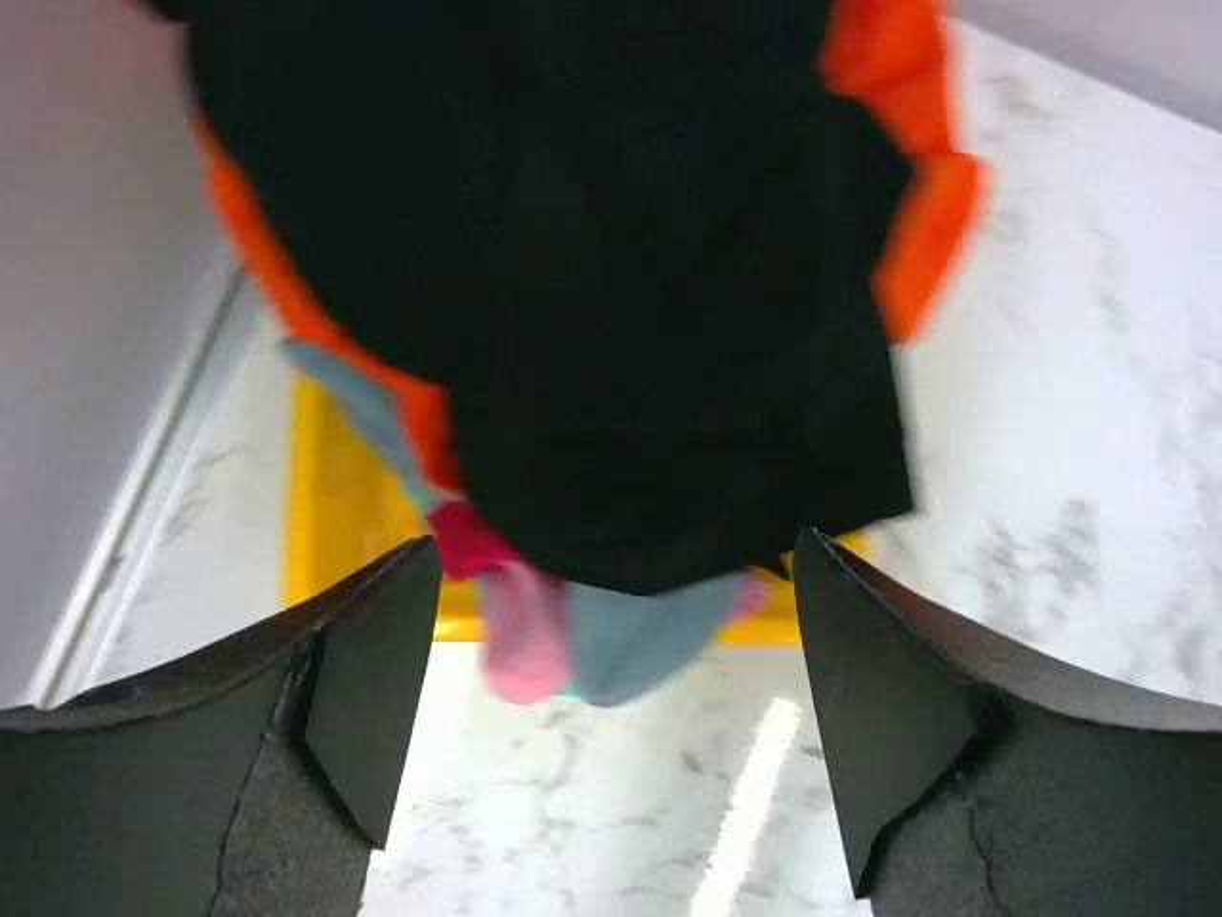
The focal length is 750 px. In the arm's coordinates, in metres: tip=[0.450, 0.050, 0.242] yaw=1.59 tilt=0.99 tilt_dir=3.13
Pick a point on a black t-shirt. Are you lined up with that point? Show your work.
Black t-shirt: at (611, 287)
Where the gripper would land if it went straight down: (594, 548)
Gap right in the picture ≈ 0.002 m
Gap up in the picture ≈ 0.073 m
Picture right, in the arm's axes = (cos(yaw), sin(yaw)) = (cos(1.59), sin(1.59)) = (-0.019, 1.000)
Picture up, in the arm's axes = (-sin(yaw), cos(yaw)) = (-1.000, -0.019)
Move = gap right × picture right + gap up × picture up = 0.002 × (-0.019, 1.000) + 0.073 × (-1.000, -0.019) = (-0.073, 0.001) m
New position = tip + move = (0.450, 0.050) + (-0.073, 0.001) = (0.377, 0.051) m
Distance to move = √((-0.073)² + 0.001²) = 0.073 m
Lined up (within 0.02 m)? 0.073 ≥ 0.02, so no
